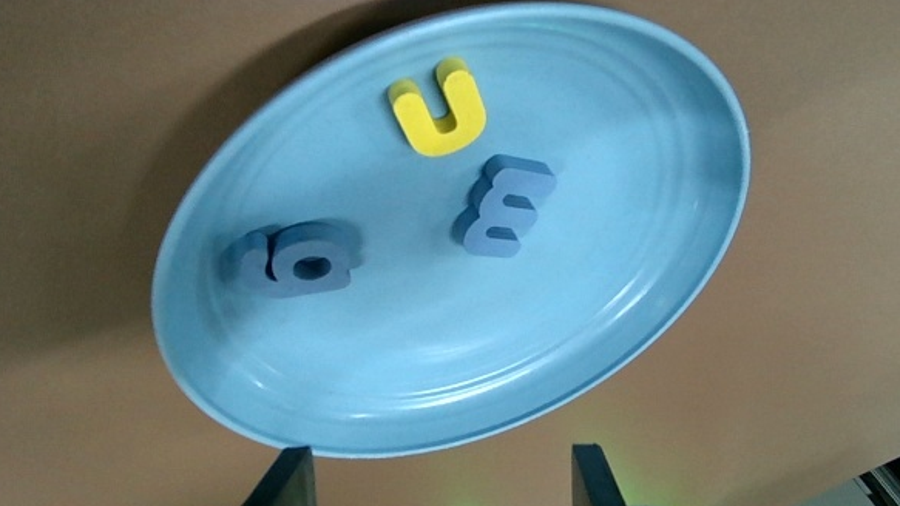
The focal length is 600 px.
The yellow letter stays where it is. Does the blue plate at [619, 278] need to be moved left or right to reach it?
A. left B. right
A

Toward the yellow letter, does the blue plate at [619, 278] need to move up or down in the image?
A. down B. up
B

When the blue plate at [619, 278] is the comparison point, does the yellow letter sit farther from the camera or closer to it?
A. closer B. farther
A

